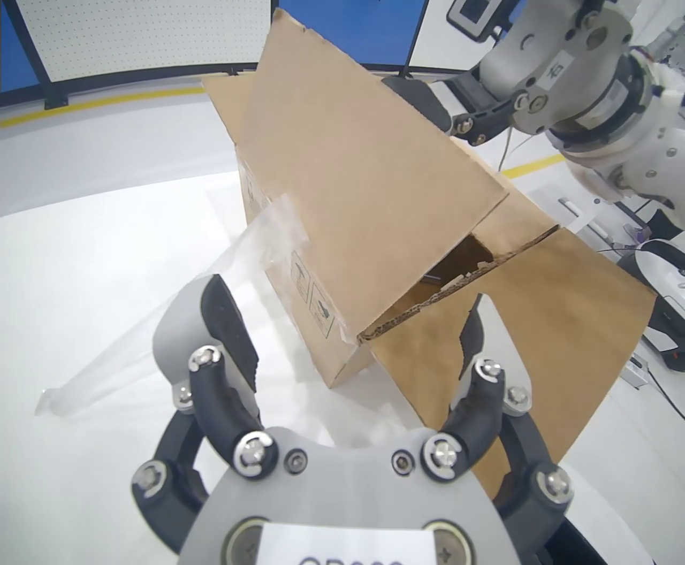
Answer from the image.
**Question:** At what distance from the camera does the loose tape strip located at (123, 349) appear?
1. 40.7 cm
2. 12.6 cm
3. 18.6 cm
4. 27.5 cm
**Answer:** 4

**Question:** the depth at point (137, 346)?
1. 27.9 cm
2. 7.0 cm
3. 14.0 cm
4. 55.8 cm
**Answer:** 1

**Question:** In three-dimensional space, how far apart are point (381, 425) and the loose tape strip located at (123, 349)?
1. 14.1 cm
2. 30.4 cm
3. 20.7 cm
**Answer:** 2

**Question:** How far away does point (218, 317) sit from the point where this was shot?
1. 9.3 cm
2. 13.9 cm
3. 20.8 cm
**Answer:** 1

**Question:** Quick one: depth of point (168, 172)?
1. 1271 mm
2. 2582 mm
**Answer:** 1

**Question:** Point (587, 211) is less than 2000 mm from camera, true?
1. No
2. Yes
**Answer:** 2

